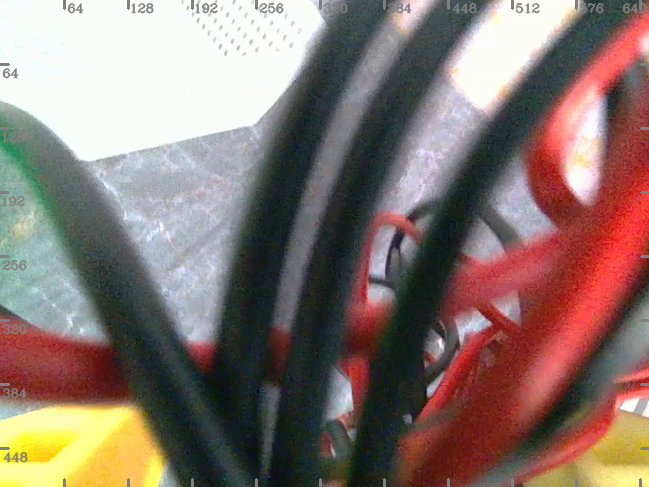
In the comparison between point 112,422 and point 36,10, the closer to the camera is point 112,422.
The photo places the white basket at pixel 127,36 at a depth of 0.42 meters.
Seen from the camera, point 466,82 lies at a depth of 0.69 meters.
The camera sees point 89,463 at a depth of 0.06 meters.
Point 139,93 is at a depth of 0.26 meters.
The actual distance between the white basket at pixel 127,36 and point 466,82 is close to 0.49 meters.
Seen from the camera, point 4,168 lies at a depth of 0.30 meters.
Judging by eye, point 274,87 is 0.36 meters from the camera.
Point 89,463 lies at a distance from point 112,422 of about 0.01 meters.
